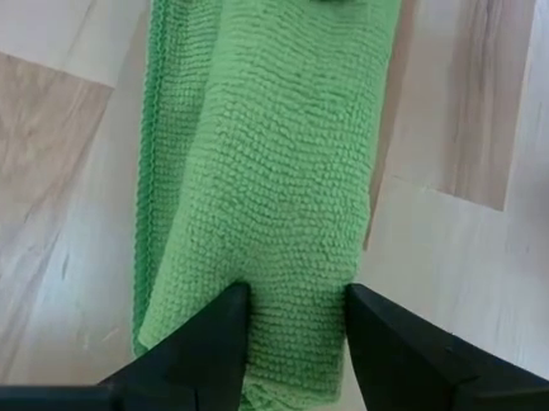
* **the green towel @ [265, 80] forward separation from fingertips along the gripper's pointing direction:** 1.6 cm
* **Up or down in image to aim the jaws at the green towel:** Up
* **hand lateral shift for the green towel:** Left by 0.7 cm
